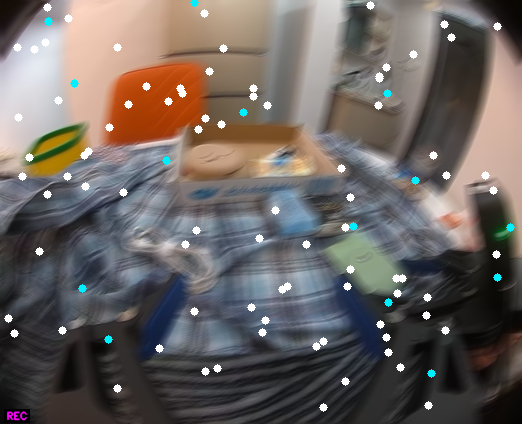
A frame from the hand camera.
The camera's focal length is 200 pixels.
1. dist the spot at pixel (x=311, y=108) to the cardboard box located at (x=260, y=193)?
115.8 cm
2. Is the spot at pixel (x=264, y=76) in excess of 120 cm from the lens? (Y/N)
N
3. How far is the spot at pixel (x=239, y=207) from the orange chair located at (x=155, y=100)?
51.2 cm
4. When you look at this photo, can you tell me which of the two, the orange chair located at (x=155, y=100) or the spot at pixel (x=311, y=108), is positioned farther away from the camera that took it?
the spot at pixel (x=311, y=108)
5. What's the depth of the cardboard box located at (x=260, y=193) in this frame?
26.1 cm
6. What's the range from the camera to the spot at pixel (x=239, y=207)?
25.6 cm
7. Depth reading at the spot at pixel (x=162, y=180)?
28.2 cm
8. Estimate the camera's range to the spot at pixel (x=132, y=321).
6.0 cm
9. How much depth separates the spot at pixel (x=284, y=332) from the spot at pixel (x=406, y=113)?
123.2 cm
